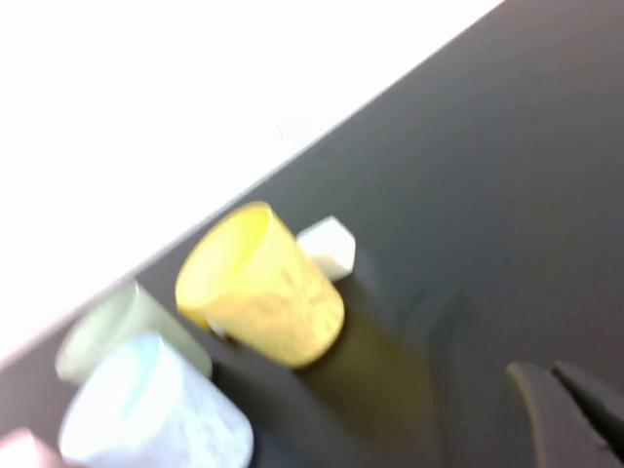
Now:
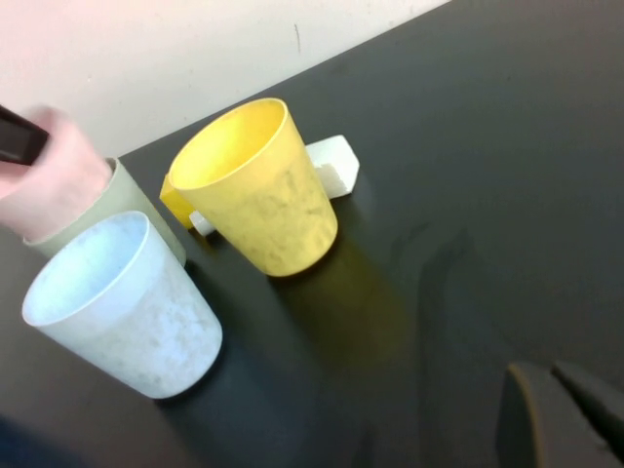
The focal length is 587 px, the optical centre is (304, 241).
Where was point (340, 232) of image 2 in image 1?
[348, 311]
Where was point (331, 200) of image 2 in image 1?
[334, 283]
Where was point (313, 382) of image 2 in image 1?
out of view
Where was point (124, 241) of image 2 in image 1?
[144, 362]
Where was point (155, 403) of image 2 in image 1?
out of view
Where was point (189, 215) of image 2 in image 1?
[206, 321]
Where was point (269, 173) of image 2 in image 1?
[265, 273]
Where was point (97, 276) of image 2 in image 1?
[125, 401]
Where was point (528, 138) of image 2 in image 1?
[503, 190]
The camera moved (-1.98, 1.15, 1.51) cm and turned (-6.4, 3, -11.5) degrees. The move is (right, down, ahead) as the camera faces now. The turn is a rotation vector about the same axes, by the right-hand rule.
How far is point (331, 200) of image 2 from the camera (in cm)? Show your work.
Same point in image 1: (334, 283)
Lens distortion: small
Corrected for the turn = (334, 283) rotated by (6.4, -3, 11.5) degrees = (301, 220)
Disparity in x = 301 - 331 = -30 px
Pixels from centre = 301 - 304 = -3 px
Depth = (focal length * move right - pixels from centre * move ahead) / disparity = (587 * (-1.98) - (-3) * 1.51) / (-30) = (-1162.26 - (-4.53)) / (-30) = -1157.73 / (-30) = 38.6 cm
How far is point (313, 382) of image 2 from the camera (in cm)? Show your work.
Same point in image 1: out of view, so can't triangulate
Estimated depth ~ 28.4 cm
